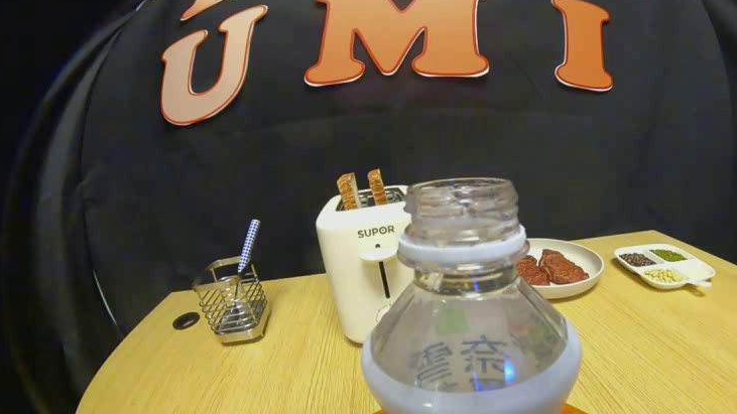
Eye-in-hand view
[INFO] line length the surface at 606,50 to the surface at 704,144: 418 mm
[INFO] the bottle z-depth: 65 mm
[INFO] white toaster (x, y): 360,278
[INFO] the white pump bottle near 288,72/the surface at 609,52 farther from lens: Not in frame
